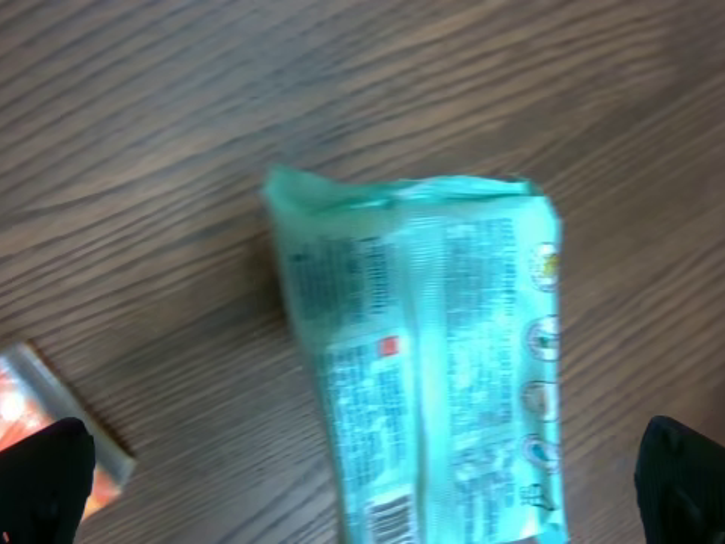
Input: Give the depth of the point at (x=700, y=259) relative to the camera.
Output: 27.3 centimeters
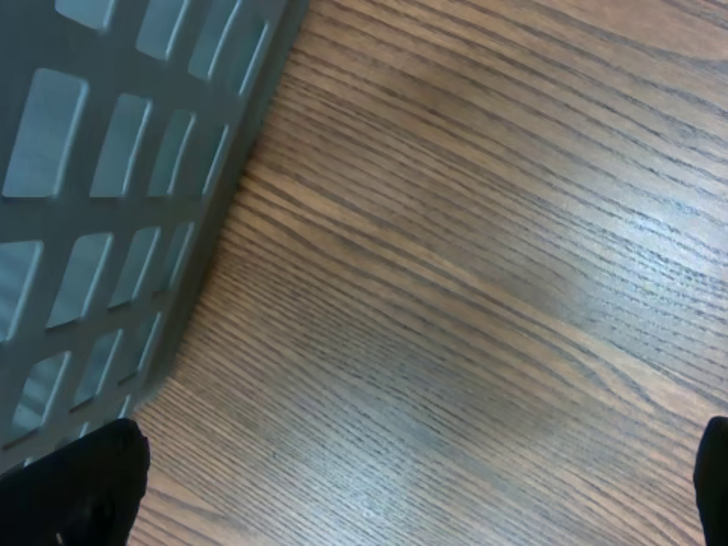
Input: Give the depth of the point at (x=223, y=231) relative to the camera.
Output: 23.3 centimeters
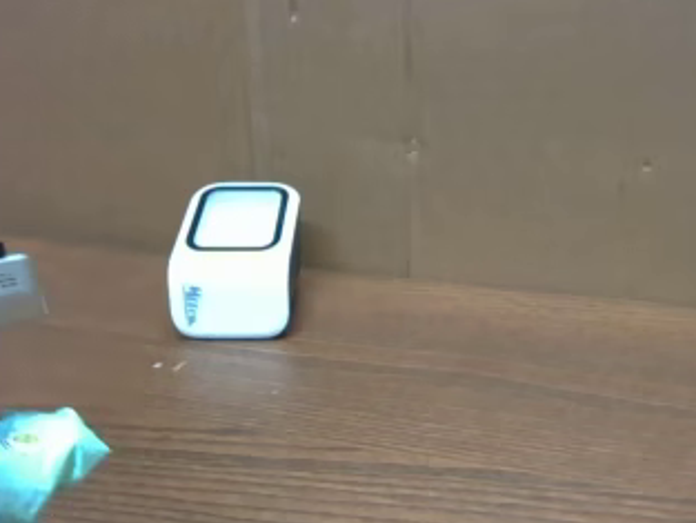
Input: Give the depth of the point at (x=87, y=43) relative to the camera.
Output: 69.2 centimeters
